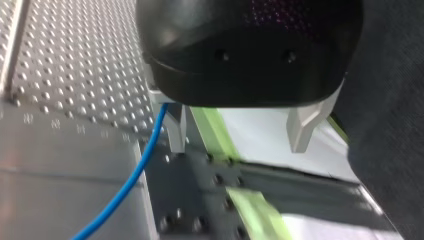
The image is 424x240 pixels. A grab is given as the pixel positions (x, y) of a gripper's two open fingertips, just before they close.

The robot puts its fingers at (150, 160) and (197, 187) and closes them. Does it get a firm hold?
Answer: No

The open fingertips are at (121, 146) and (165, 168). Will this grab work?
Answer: Yes

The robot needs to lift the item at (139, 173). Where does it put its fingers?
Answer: [[108, 157], [164, 189]]

